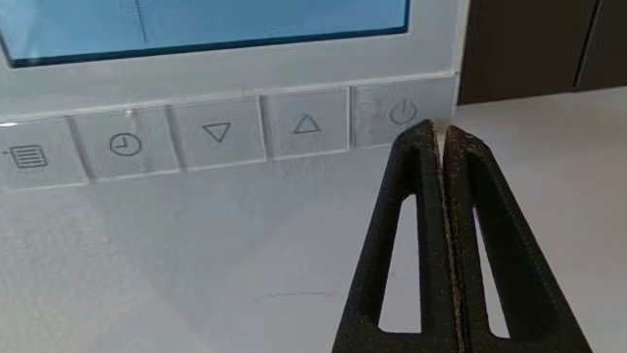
- Give me the depth of point (45, 163). Use metres. Just the number.
= 0.119
- Is point (511, 75) further away from the camera than point (269, 15)? True or false?
= true
- what is distance of point (536, 324) to the camera
Use metres. Just the number.
= 0.086
- depth from camera for point (218, 124)
Use metres. Just the number.
= 0.119
- What's the range from the camera to point (566, 242), in metres? Just the number.
= 0.186
- What depth would a depth sensor at the camera report for point (5, 343), in metres? Just the number.
= 0.172
- How far is point (566, 242) located from point (269, 15), in metres? Just the number.
= 0.125
